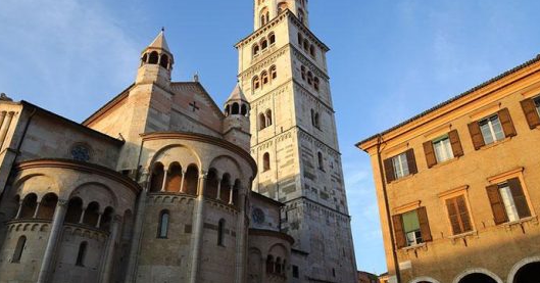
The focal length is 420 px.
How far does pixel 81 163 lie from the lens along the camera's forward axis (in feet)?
59.5

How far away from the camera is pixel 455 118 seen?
19.0 meters

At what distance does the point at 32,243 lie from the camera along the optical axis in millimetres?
16855

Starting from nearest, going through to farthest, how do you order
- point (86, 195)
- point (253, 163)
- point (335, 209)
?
1. point (86, 195)
2. point (253, 163)
3. point (335, 209)

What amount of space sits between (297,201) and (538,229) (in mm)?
20585

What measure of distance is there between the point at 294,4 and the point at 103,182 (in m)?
38.0

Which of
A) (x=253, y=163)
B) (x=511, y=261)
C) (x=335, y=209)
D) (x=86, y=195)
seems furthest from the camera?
(x=335, y=209)

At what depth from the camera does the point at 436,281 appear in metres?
17.2

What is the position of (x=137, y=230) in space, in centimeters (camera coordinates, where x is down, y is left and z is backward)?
(398, 598, -1942)

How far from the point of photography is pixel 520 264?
1500 centimetres

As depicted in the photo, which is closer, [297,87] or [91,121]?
[91,121]

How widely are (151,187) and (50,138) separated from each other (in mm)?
5528

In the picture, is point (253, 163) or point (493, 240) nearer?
point (493, 240)

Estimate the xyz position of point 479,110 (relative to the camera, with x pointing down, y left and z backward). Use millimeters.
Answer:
(-1361, -9274, -18211)

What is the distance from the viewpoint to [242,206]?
22563 millimetres

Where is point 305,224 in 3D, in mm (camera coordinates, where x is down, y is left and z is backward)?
(6430, -2812, -33120)

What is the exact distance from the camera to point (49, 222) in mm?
17219

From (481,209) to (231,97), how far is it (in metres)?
19.3

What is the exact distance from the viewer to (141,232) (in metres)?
19.5

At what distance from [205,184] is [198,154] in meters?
1.55

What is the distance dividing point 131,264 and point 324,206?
66.6ft

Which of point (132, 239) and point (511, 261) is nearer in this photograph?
point (511, 261)

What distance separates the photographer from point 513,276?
1506 centimetres
